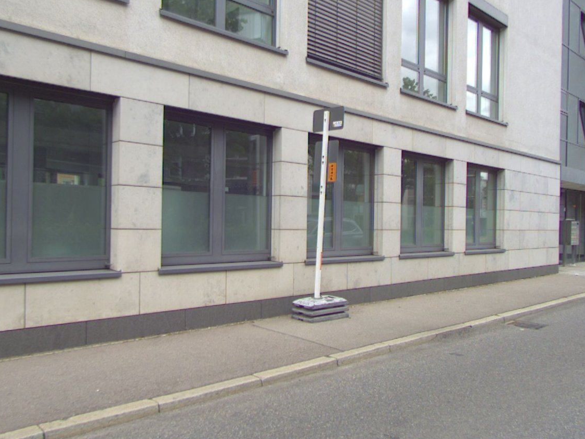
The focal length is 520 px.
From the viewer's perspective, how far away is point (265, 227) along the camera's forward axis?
26.3 feet

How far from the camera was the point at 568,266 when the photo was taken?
58.8 feet

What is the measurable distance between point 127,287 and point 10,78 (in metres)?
2.55

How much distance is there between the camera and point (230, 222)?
24.4 ft

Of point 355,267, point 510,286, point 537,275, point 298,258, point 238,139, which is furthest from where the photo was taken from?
point 537,275

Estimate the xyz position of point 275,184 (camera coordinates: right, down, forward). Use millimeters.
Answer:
(-266, -520, 7922)

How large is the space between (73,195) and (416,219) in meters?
7.33

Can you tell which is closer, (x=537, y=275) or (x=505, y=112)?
(x=505, y=112)

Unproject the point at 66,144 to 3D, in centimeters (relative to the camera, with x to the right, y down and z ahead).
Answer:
(-406, -129, 891)

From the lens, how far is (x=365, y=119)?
30.6 feet

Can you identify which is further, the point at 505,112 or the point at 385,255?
the point at 505,112

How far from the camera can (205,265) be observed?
6749 millimetres

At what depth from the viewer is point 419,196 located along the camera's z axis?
1107 cm

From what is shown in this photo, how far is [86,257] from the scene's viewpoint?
18.9 ft

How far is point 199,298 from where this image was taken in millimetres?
6723

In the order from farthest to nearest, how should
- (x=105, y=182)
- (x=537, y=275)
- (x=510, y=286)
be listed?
(x=537, y=275) → (x=510, y=286) → (x=105, y=182)

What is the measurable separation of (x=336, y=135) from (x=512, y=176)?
6905mm

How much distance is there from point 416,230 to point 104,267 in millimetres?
6942

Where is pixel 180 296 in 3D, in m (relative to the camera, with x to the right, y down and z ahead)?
(-1.44, 0.95, 6.49)

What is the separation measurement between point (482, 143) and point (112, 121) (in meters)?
9.33

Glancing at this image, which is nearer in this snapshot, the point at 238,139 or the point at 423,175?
the point at 238,139

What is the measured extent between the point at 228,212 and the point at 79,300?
252 centimetres

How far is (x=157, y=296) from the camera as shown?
6254 mm
